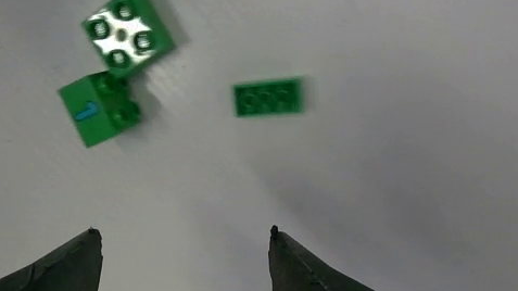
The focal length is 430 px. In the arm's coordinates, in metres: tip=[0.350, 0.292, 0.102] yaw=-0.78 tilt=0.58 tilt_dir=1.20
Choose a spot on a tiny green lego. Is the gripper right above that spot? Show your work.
Tiny green lego: at (128, 34)
Spot straight below the gripper: (231, 165)
Error right in the picture ≈ -0.046 m
Error up in the picture ≈ 0.067 m
Picture right, in the arm's axes = (cos(yaw), sin(yaw)) = (cos(-0.78), sin(-0.78)) = (0.711, -0.703)
Picture up, in the arm's axes = (-sin(yaw), cos(yaw)) = (0.703, 0.711)
Move = error right × picture right + error up × picture up = -0.046 × (0.711, -0.703) + 0.067 × (0.703, 0.711) = (0.014, 0.080) m
Goal = tip + move = (0.350, 0.292) + (0.014, 0.080) = (0.364, 0.372) m
Length of the move = √(0.014² + 0.080²) = 0.081 m
Lined up (within 0.02 m)? 0.081 ≥ 0.02, so no
